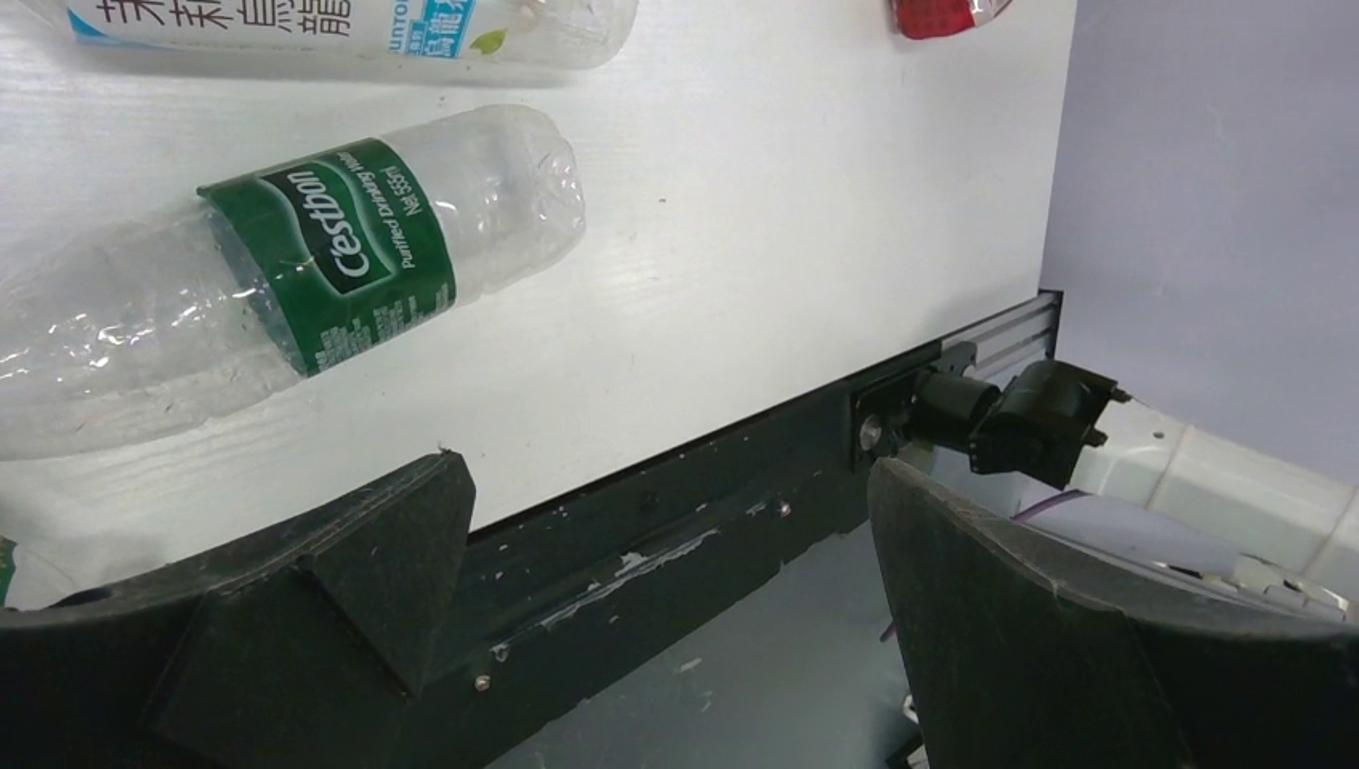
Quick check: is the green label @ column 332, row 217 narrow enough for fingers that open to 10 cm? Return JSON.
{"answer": true}

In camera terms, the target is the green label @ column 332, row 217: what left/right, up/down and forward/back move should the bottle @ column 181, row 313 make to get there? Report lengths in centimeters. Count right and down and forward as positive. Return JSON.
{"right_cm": 3.3, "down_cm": -3.1, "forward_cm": 1.8}

